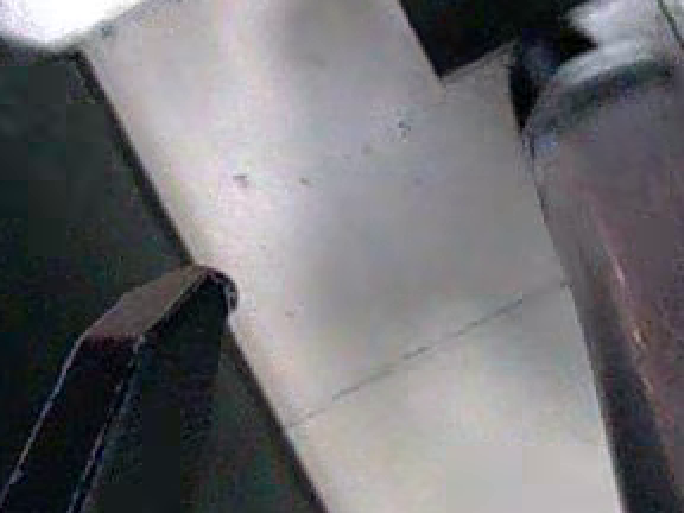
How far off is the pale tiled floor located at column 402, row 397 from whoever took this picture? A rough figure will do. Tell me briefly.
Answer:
It's 68 centimetres away.
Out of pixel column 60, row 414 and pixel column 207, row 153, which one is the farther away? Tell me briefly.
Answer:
It's pixel column 207, row 153.
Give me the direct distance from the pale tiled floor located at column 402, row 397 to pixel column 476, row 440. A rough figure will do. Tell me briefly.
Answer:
Best guess: 6 centimetres.
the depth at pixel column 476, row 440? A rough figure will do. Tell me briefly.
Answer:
That's 68 centimetres.
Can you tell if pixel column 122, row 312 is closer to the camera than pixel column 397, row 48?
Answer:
yes
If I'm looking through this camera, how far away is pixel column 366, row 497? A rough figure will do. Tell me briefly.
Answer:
70 centimetres, roughly.
